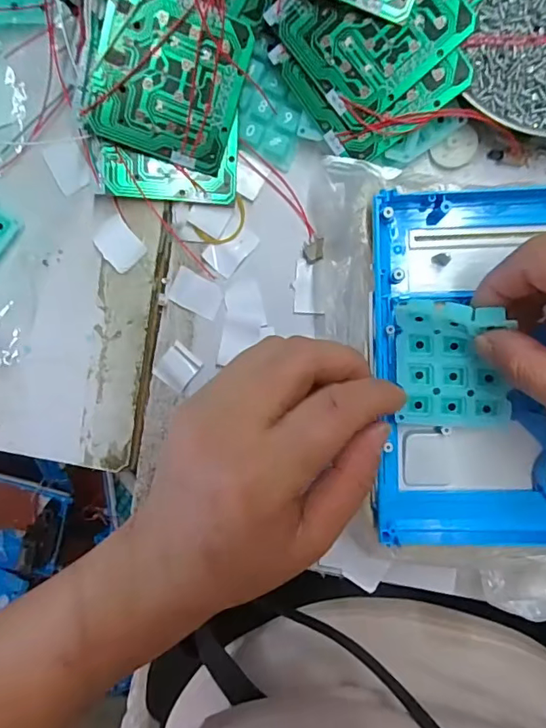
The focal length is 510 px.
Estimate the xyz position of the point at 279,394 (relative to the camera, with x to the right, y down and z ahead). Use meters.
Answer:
(0.002, 0.011, 0.191)

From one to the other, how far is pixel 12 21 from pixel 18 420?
0.215 metres

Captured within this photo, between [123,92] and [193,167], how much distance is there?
46 mm

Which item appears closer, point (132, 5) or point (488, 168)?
point (132, 5)

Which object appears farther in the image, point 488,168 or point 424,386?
point 488,168

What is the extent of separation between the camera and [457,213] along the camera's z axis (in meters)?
0.235

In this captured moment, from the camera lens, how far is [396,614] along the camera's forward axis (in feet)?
1.083

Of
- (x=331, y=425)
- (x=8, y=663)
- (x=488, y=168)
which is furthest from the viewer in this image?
(x=488, y=168)

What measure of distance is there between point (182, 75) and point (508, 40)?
0.158 m

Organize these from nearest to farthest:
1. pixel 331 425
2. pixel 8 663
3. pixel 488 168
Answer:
pixel 331 425 → pixel 8 663 → pixel 488 168

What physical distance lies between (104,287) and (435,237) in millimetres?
175

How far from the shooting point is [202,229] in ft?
0.911

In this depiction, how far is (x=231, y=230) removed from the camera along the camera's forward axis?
0.281 metres

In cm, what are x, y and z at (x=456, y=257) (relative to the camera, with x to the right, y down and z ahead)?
(8.7, -5.1, 23.9)

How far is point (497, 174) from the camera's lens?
10.40 inches

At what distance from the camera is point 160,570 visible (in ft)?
0.681

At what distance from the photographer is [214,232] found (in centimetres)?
28.0

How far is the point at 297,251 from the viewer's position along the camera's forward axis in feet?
0.907

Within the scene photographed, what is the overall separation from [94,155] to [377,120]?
0.465ft

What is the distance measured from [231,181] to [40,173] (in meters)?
0.104

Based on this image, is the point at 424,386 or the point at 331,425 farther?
the point at 424,386

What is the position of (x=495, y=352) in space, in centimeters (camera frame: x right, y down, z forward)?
(9.0, -0.5, 20.4)

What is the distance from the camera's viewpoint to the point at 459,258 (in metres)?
0.239
